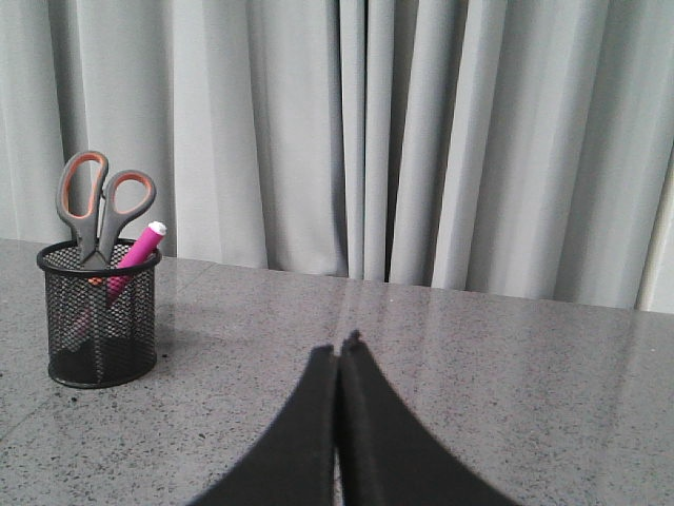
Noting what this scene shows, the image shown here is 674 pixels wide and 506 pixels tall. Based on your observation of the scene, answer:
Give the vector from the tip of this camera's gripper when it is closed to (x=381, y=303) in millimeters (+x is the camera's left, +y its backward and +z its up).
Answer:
(-48, -503, -42)

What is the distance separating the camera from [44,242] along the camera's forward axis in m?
0.749

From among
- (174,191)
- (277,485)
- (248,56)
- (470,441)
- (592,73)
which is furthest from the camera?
(174,191)

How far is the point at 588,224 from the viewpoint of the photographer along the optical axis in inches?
26.75

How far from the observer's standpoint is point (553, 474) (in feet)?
1.120

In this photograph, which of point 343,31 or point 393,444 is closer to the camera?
point 393,444

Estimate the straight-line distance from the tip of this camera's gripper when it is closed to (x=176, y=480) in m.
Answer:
0.241

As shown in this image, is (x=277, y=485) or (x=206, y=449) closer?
(x=277, y=485)

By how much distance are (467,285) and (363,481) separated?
2.236ft

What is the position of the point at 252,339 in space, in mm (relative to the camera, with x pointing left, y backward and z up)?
(86, -500, -95)

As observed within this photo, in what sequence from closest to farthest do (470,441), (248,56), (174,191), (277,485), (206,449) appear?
(277,485) < (206,449) < (470,441) < (248,56) < (174,191)

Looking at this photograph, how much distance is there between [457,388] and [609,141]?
1.321 feet

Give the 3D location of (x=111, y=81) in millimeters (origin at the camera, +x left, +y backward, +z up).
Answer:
(298, -675, 208)

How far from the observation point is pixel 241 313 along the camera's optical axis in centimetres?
55.9

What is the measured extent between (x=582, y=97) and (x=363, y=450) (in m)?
0.646

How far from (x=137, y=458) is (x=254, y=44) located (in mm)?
528

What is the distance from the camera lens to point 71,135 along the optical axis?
732mm

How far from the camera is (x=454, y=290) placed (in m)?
0.681

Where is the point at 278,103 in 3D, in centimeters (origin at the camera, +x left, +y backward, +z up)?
(8.5, -70.3, 18.8)

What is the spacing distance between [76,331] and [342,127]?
436 millimetres

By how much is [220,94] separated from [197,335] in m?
0.319

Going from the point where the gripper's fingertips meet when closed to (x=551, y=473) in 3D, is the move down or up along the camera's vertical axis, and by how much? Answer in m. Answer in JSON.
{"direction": "down", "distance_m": 0.120}

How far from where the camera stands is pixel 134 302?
40.2 centimetres

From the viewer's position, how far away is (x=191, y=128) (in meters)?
0.683

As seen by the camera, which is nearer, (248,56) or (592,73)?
(592,73)

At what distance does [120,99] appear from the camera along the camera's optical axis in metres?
0.685

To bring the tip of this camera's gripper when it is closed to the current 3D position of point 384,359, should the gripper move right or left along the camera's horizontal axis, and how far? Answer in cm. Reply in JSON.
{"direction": "right", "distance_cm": 4.0}
